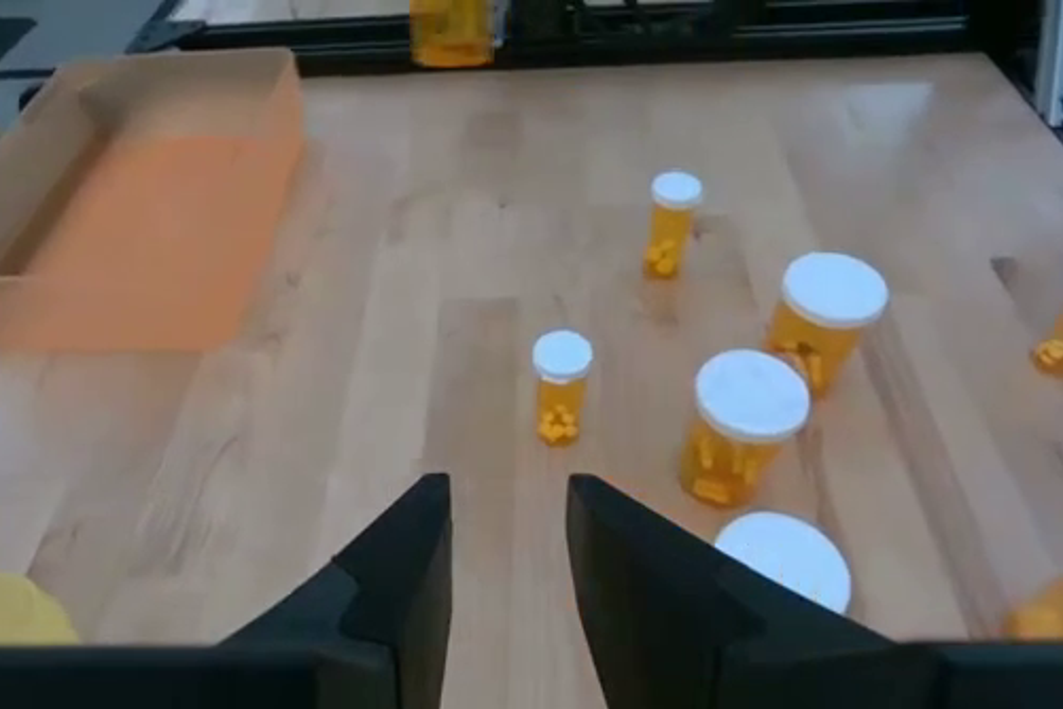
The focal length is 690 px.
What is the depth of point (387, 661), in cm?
5.7
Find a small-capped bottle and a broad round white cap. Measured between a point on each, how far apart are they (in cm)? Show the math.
Small-capped bottle: pixel (563, 351), depth ≈ 31.1 cm
Broad round white cap: pixel (837, 296), depth ≈ 31.3 cm
Difference across the image ≈ 12.9 cm
Depth difference = 31.3 - 31.1 = 0.2 cm
Total distance = √(difference across the image² + depth difference²) = √(12.9² + 0.2²) = 12.9 cm
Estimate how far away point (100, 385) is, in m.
0.40
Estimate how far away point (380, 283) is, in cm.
43.8
